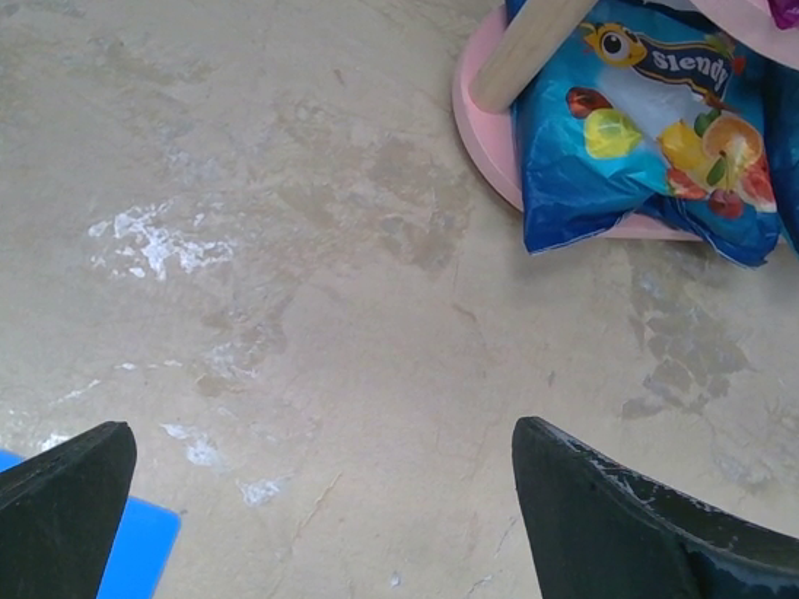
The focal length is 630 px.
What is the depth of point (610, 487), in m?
0.097
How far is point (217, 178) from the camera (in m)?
0.371
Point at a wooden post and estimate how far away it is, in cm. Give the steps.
Location: (499, 73)
Opposite edges: (518, 13), (557, 46)
Size in the image = √((557 - 518)² + (46 - 13)²) = 51 px
Actual size ≈ 2.8 cm
Depth = focal length · actual size / size in the image = 630 · 2.8 / 51 = 34.6 cm
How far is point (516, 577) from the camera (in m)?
0.355
